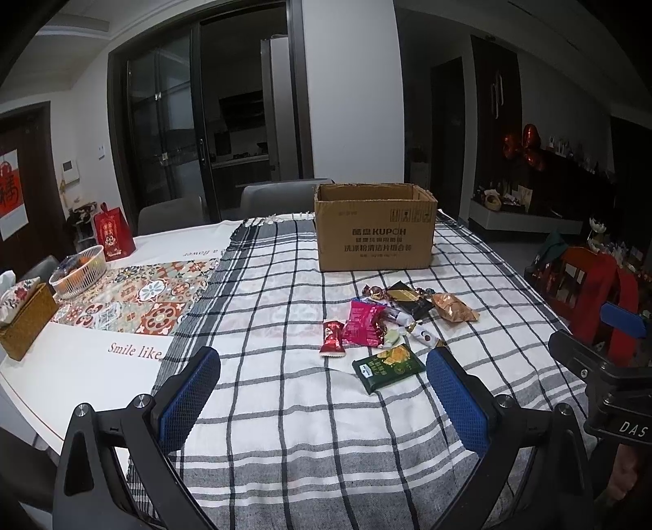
Work out which of the bright pink foil packet at (365, 323) and the flat dark green snack packet at (388, 368) is closer to the camera. -> the flat dark green snack packet
Tell me how far into the scene the small red candy packet at (332, 337) sits, measured from the camera. -> about 0.339 metres
Please report the distance between the lens and the crumpled gold-brown foil bag at (453, 308). -> about 0.341 metres
